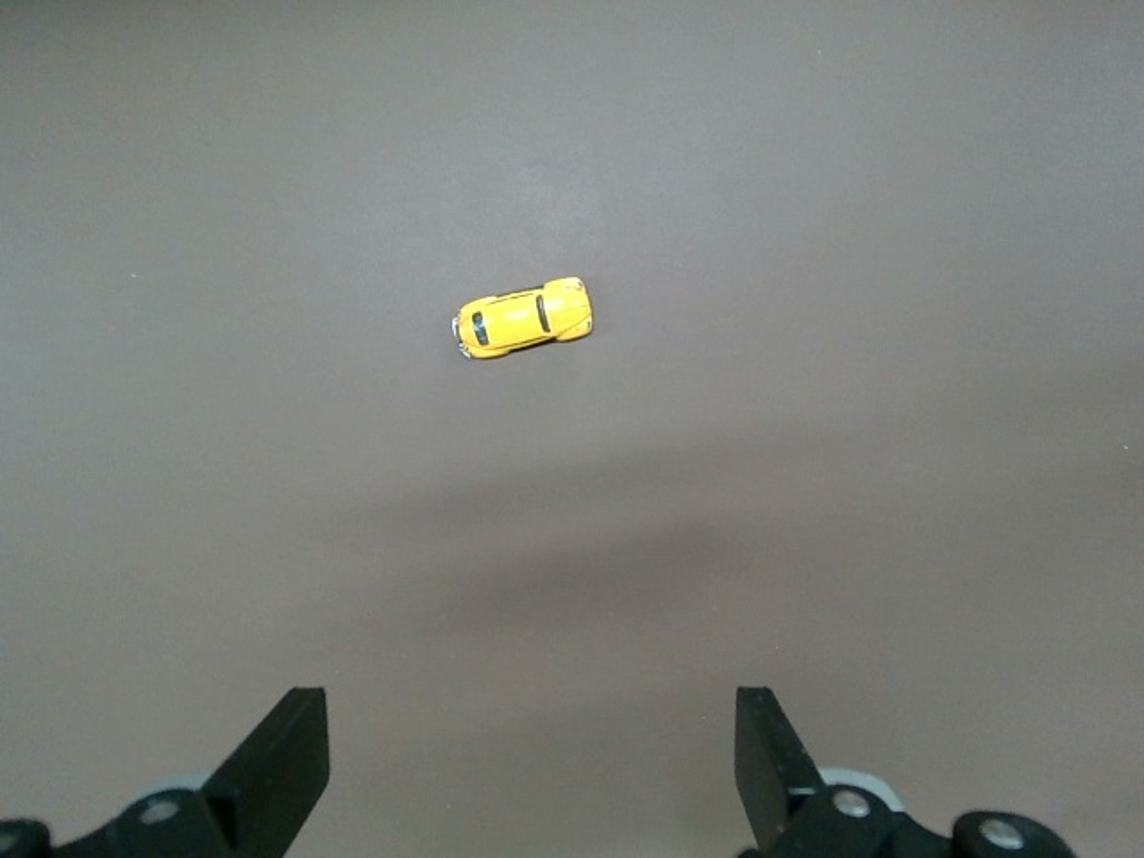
I'd like to know the width of the yellow beetle car. Give it in metres. Number only.
=> 0.043
I want to know how far the yellow beetle car is from the camera. Give it in metres. Number only.
=> 0.538
length the yellow beetle car please
Give it in metres. Number only.
=> 0.109
